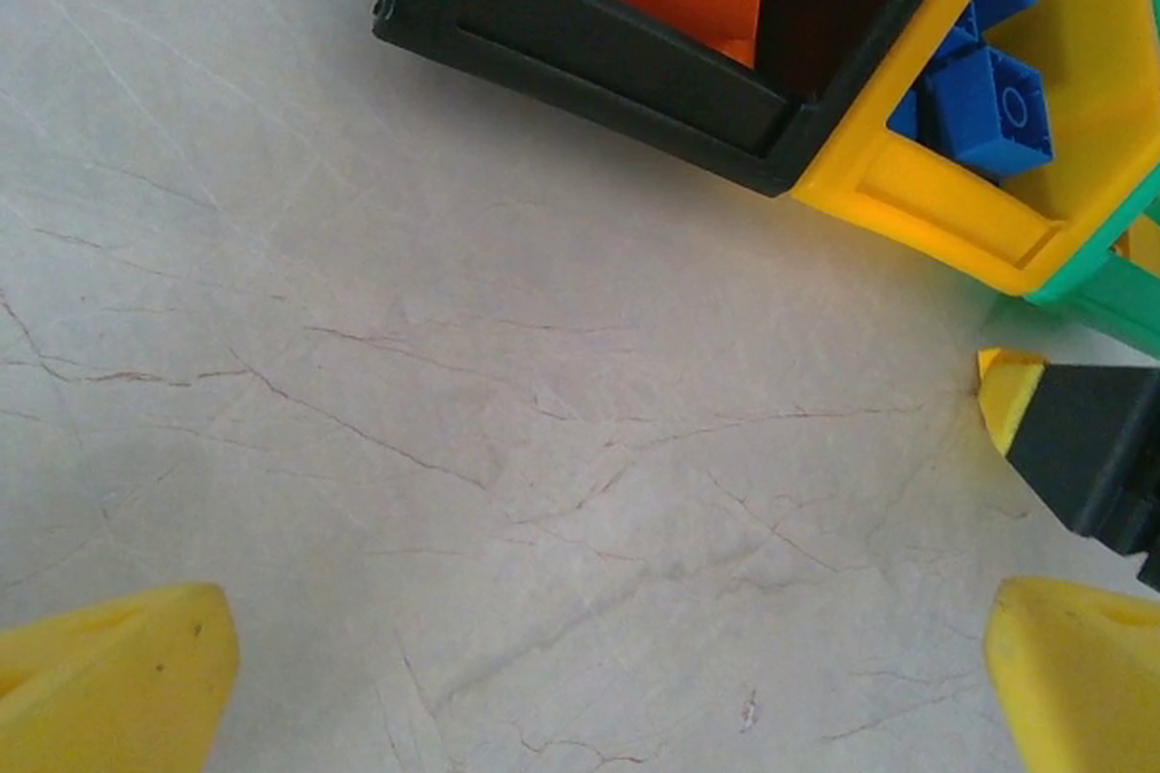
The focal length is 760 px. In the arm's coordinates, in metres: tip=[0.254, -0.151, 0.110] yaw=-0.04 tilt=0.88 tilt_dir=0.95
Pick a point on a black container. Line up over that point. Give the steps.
Black container: pixel (574, 37)
Where the gripper would land: (377, 579)
Error right in the image: about 0.024 m
Error up in the image: about 0.122 m
Image right, in the arm's axes = (cos(yaw), sin(yaw)) = (cos(-0.04), sin(-0.04)) = (0.999, -0.040)
Image up, in the arm's axes = (-sin(yaw), cos(yaw)) = (0.040, 0.999)
Move = error right * image right + error up * image up = 0.024 * (0.999, -0.040) + 0.122 * (0.040, 0.999) = (0.029, 0.121) m
Target = tip + move = (0.254, -0.151) + (0.029, 0.121) = (0.283, -0.030) m
Distance to move = sqrt(0.029^2 + 0.121^2) = 0.124 m
Lined up already (within 0.02 m)? 0.124 >= 0.02, so no
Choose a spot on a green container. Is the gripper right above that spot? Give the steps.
Green container: pixel (1151, 305)
Where the gripper would land: (377, 579)
Error right in the image: about 0.295 m
Error up in the image: about 0.097 m
Image right, in the arm's axes = (cos(yaw), sin(yaw)) = (cos(-0.04), sin(-0.04)) = (0.999, -0.040)
Image up, in the arm's axes = (-sin(yaw), cos(yaw)) = (0.040, 0.999)
Move = error right * image right + error up * image up = 0.295 * (0.999, -0.040) + 0.097 * (0.040, 0.999) = (0.299, 0.085) m
Target = tip + move = (0.254, -0.151) + (0.299, 0.085) = (0.553, -0.066) m
Distance to move = sqrt(0.299^2 + 0.085^2) = 0.311 m
Lined up (within 0.02 m)? 0.311 >= 0.02, so no
